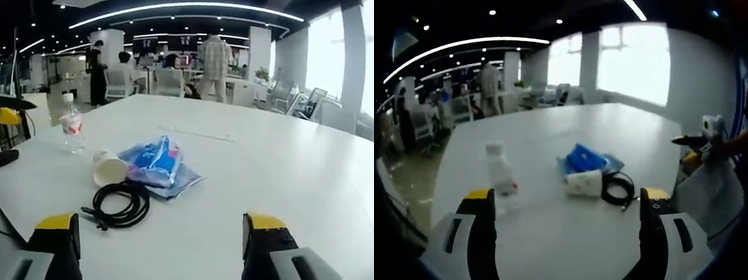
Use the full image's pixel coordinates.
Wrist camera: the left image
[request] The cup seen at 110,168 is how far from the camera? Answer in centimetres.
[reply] 33.0
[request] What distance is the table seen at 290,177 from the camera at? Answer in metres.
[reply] 0.412
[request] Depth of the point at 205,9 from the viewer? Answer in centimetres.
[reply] 393.8
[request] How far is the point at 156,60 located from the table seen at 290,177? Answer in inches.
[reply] 147.2
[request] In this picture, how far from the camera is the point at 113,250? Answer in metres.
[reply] 0.204
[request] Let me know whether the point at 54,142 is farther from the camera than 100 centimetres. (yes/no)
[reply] No.
